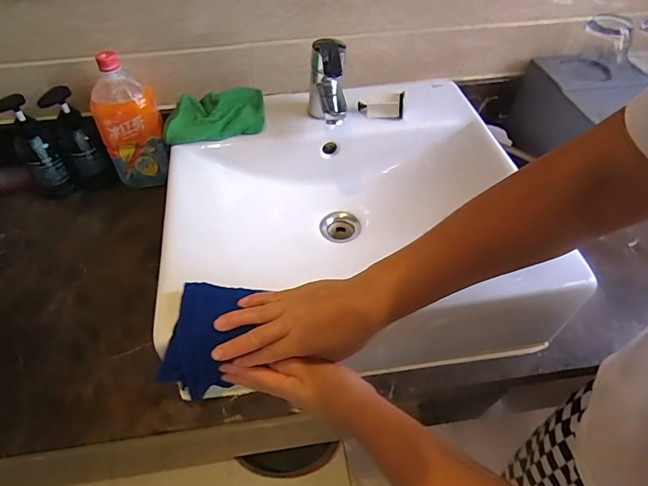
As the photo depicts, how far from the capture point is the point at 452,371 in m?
0.521

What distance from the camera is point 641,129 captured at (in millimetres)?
313

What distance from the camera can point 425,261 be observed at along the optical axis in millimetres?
367

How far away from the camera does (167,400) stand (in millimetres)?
493

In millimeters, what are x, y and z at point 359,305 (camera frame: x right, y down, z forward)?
(30, 56, 377)

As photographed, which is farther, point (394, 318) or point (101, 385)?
point (101, 385)

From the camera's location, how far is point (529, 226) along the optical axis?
34.6 cm

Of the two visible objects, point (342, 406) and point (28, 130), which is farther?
point (28, 130)

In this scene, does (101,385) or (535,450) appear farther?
(535,450)

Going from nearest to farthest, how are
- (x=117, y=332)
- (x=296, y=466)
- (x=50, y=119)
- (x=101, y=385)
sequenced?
(x=101, y=385), (x=117, y=332), (x=50, y=119), (x=296, y=466)

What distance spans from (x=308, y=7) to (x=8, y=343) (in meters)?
0.638

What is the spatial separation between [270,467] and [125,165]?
661 millimetres

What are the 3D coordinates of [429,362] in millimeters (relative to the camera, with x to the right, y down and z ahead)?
(129, 148, 526)

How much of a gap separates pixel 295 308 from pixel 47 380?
0.346m

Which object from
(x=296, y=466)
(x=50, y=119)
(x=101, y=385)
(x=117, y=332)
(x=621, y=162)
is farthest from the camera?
(x=296, y=466)

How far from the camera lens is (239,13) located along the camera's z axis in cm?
64.6

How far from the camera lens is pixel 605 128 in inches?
13.22

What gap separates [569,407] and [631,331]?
0.140 metres

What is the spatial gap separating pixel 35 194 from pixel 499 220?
2.422ft

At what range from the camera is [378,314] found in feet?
1.228

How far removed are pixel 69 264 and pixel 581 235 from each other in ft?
2.154

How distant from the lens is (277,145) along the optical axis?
63.1cm

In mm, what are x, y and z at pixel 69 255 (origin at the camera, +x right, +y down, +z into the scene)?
(-395, 21, 639)
